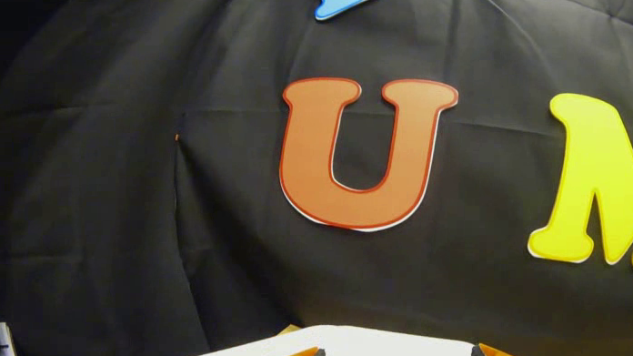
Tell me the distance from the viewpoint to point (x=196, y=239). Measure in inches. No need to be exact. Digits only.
24
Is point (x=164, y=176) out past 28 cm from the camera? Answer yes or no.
yes
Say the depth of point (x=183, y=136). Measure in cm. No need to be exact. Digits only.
62
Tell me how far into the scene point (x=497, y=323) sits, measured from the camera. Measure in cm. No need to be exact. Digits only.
34
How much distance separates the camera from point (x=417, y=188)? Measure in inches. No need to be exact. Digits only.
16
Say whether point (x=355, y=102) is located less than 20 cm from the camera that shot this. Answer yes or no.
no
